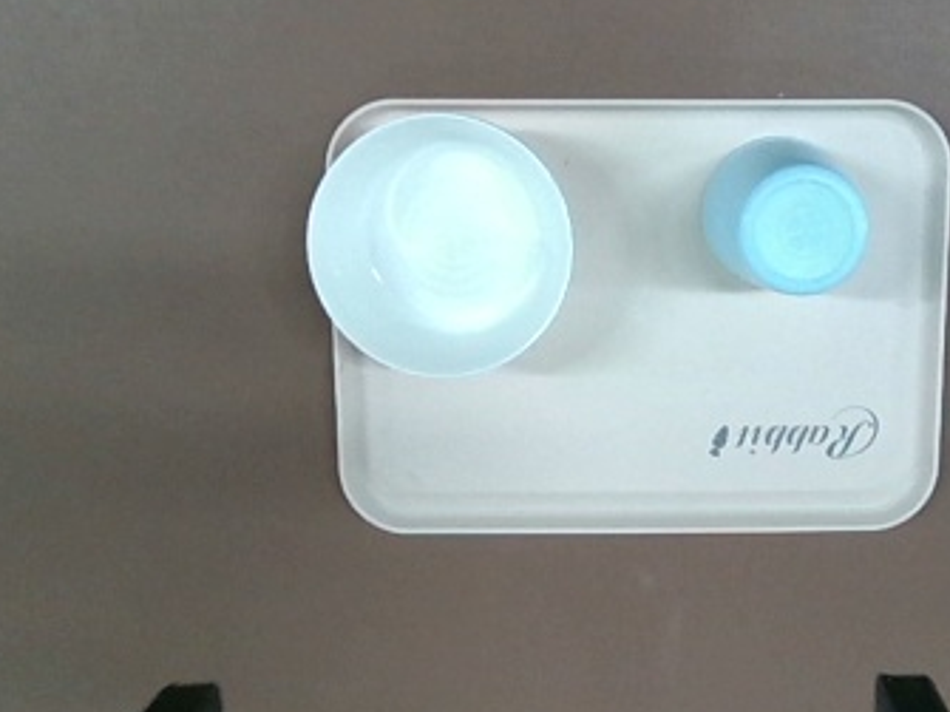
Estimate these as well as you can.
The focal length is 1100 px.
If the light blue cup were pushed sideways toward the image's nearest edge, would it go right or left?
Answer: right
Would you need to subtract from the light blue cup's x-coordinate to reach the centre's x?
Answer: yes
